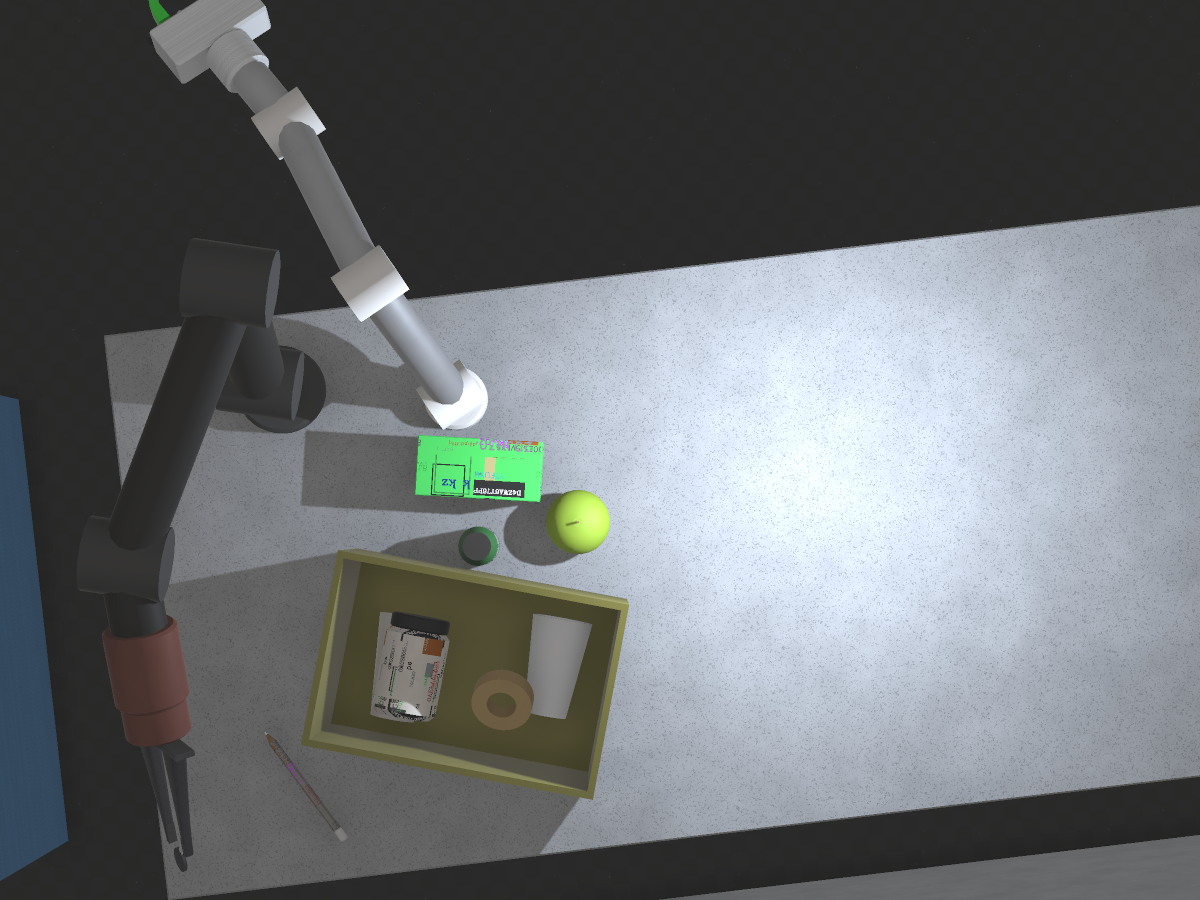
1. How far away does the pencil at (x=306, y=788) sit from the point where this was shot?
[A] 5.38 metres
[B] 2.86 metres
B
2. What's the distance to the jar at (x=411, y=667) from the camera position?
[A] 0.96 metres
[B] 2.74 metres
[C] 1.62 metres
B
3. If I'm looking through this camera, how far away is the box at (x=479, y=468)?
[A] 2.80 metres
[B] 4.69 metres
A
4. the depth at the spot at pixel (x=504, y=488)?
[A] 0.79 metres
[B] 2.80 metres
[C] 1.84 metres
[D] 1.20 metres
B
